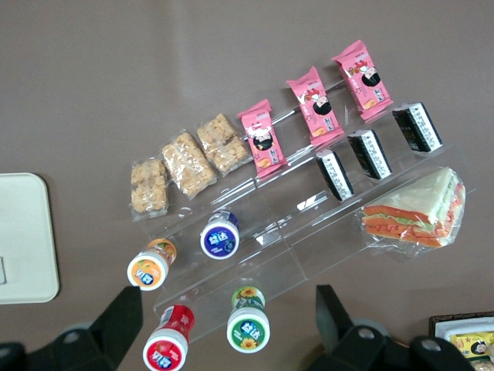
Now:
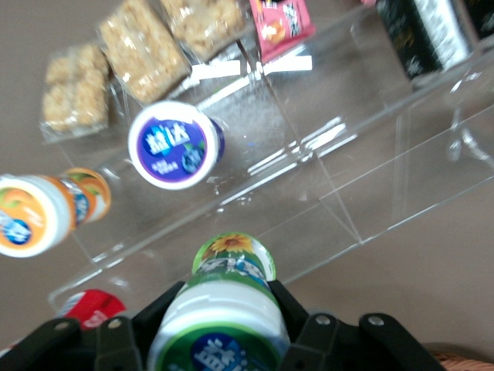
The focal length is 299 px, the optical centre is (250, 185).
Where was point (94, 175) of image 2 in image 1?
[168, 242]
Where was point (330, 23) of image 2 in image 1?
[296, 146]
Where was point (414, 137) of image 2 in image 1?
[346, 209]
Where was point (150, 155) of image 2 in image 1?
[210, 245]
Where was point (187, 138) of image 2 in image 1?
[227, 238]
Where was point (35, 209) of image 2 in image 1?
[156, 269]
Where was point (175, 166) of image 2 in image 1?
[221, 249]
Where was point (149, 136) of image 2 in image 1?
[210, 237]
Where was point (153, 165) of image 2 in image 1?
[211, 249]
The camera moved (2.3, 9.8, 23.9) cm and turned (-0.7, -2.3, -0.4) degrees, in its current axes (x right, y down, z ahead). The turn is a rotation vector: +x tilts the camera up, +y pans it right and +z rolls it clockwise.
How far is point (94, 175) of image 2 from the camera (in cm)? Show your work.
Same point in image 1: (168, 242)
Lens distortion: small
With the camera's turn undone = (168, 242) rotated by (0.7, 2.3, 0.4) degrees = (181, 237)
Disparity in x = 181 - 94 = 87 px
Pixels from centre = 181 - 250 = -69 px
Depth = (focal length * move right - pixels from centre * move ahead) / disparity = (299 * 2.3 - (-69) * 23.9) / 87 = (687.7 - (-1649.1)) / 87 = 2336.8 / 87 = 26.9 cm
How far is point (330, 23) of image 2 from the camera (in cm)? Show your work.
Same point in image 1: (296, 146)
Lens distortion: small
With the camera's turn undone = (296, 146) rotated by (0.7, 2.3, 0.4) degrees = (309, 142)
Disparity in y = 142 - 23 = 119 px
Pixels from centre = 142 - 185 = -43 px
Depth = (focal length * move down - pixels from centre * move ahead) / disparity = (299 * 9.8 - (-43) * 23.9) / 119 = (2930.2 - (-1027.7)) / 119 = 3957.9 / 119 = 33.3 cm
